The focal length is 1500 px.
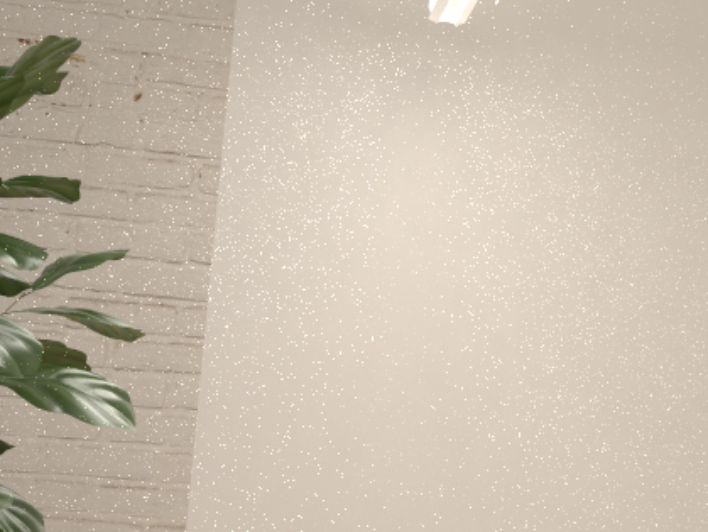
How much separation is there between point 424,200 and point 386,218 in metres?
0.10

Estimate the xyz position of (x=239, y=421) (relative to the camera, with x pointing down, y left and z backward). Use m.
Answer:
(0.33, 0.24, -3.16)

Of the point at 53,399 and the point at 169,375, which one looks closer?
the point at 53,399

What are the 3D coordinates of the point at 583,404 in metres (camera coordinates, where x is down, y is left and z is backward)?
(0.30, -0.50, -3.24)

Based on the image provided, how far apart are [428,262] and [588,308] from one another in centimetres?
37

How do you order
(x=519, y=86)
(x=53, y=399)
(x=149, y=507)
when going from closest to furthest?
1. (x=53, y=399)
2. (x=149, y=507)
3. (x=519, y=86)

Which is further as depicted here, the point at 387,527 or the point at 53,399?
the point at 387,527

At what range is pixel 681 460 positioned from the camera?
3241 millimetres

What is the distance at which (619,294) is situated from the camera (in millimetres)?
3279

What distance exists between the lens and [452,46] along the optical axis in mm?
3319

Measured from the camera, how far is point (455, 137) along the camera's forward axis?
10.8 feet

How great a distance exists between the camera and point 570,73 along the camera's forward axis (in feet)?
11.0

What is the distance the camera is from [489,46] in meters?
3.33

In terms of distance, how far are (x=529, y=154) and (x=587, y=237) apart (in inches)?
8.8

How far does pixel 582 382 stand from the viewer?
3.24m

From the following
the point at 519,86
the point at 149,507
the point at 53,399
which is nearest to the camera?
the point at 53,399

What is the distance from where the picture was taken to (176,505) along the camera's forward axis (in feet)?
10.3

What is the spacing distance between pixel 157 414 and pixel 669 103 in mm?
1323

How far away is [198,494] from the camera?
3132 millimetres

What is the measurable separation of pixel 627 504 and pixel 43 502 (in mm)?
1232

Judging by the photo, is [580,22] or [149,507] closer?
[149,507]

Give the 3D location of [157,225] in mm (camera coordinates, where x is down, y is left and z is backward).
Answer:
(-84, 410, -3202)

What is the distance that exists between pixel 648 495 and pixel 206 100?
1.28 metres
